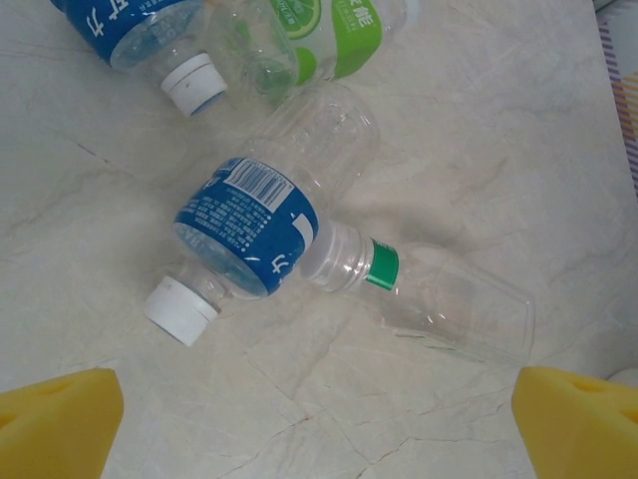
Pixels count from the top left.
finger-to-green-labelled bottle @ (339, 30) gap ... 21 cm.
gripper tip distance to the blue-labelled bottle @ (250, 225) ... 10 cm.
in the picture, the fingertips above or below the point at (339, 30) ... Below.
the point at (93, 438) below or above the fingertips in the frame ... Below.
